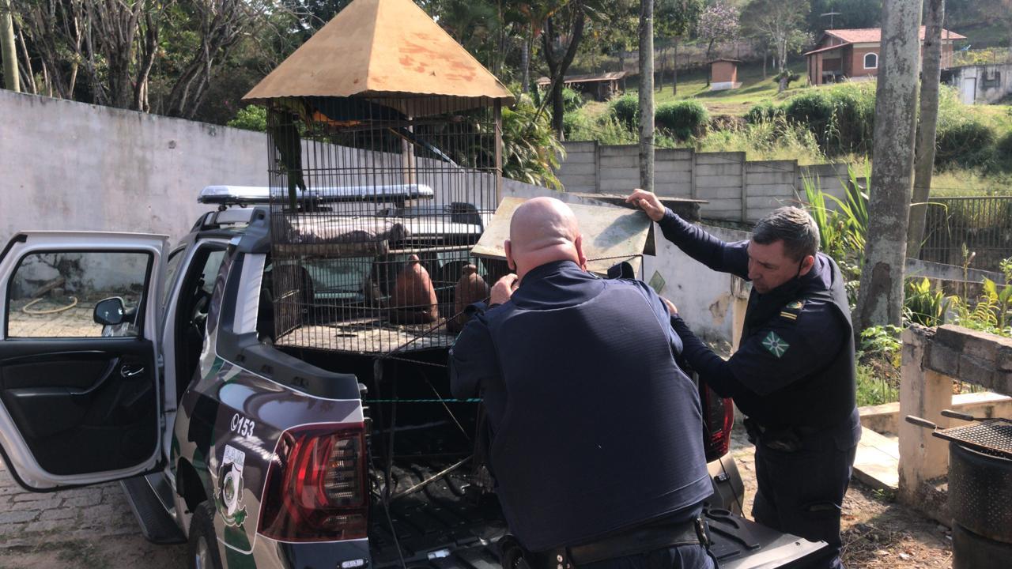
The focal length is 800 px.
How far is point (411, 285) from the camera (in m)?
3.89
